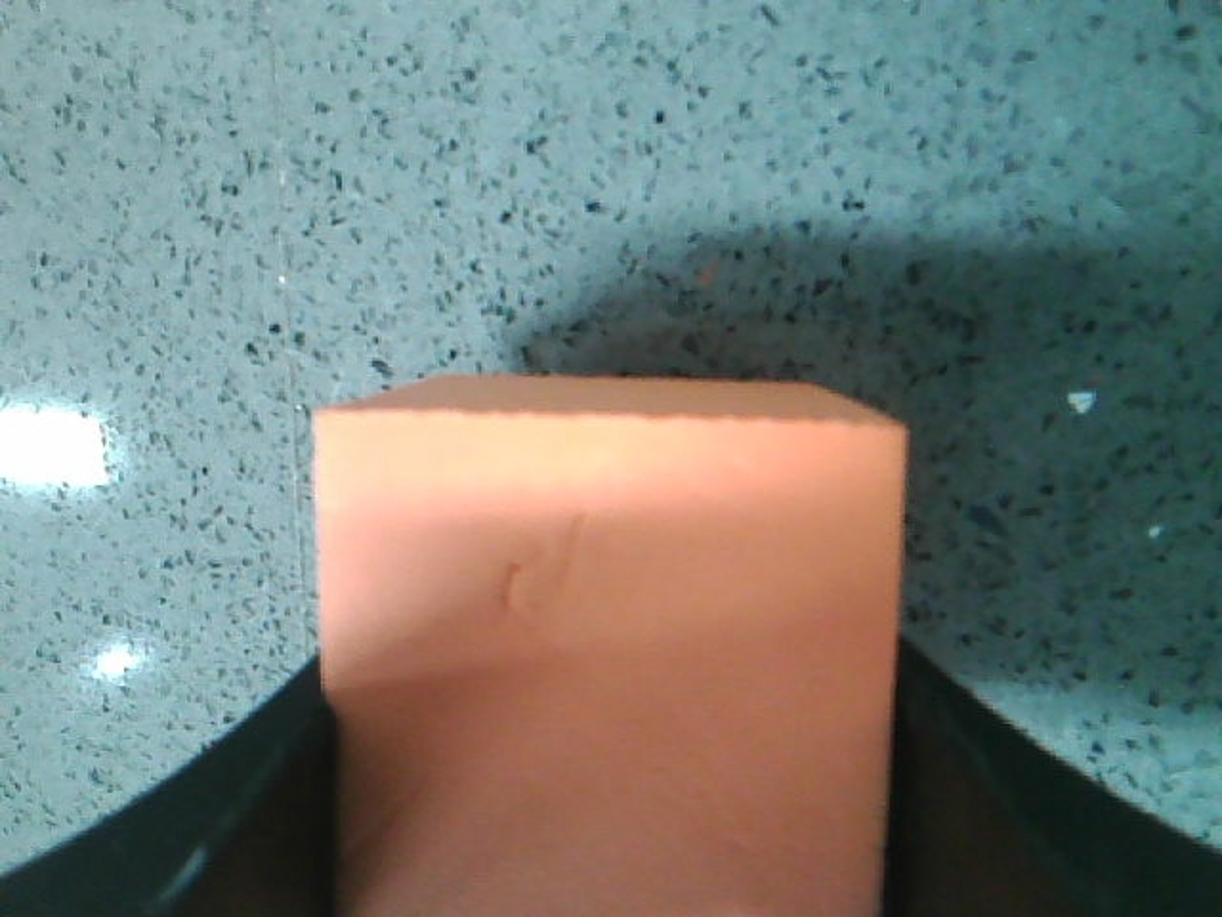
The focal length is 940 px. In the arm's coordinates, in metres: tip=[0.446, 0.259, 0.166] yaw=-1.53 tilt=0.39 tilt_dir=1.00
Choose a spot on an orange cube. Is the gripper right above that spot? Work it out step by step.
Orange cube: pixel (608, 648)
Where the gripper would land: (629, 694)
Offset right in the image ≈ 0.005 m, ignoring height (the point only appears left of the landing spot because of the viewpoint)
Offset up in the image ≈ 0.014 m
Image right, in the arm's axes = (cos(yaw), sin(yaw)) = (cos(-1.53), sin(-1.53)) = (0.041, -0.999)
Image up, in the arm's axes = (-sin(yaw), cos(yaw)) = (0.999, 0.041)
Move = offset right · image right + offset up · image up = 0.005 · (0.041, -0.999) + 0.014 · (0.999, 0.041) = (0.014, -0.004) m
Target = tip + move = (0.446, 0.259) + (0.014, -0.004) = (0.460, 0.255) m
Distance to move = √(0.014² + (-0.004)²) = 0.015 m
Lined up (within 0.02 m)? 0.015 < 0.02, so yes
